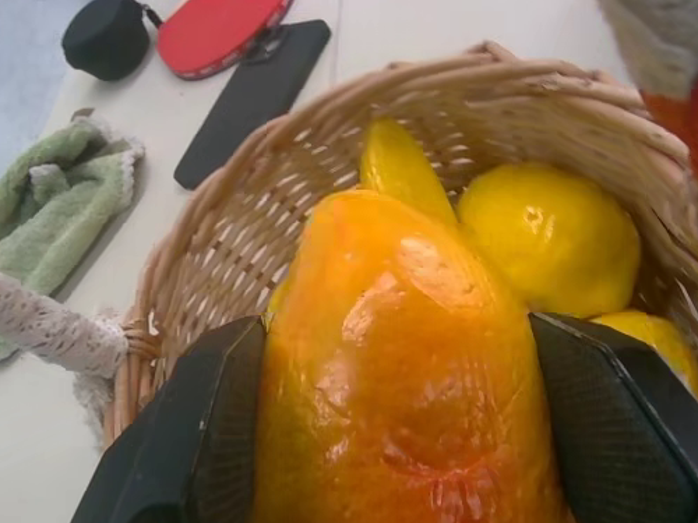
**What's the range from the camera to the mango at column 405, row 416? Round it.**
Roughly 8 centimetres from the viewpoint.

**What's the range from the camera to the spot at column 437, row 398? Round it.**
Roughly 8 centimetres from the viewpoint.

**What's the range from the camera to the spot at column 228, row 335? Round it.**
Roughly 8 centimetres from the viewpoint.

**What's the range from the camera to the spot at column 443, row 479? Round it.**
Roughly 7 centimetres from the viewpoint.

**What's the range from the camera to the spot at column 648, row 322? Round it.**
Roughly 16 centimetres from the viewpoint.

**What's the range from the camera to the spot at column 669, row 389? Round it.**
Roughly 7 centimetres from the viewpoint.

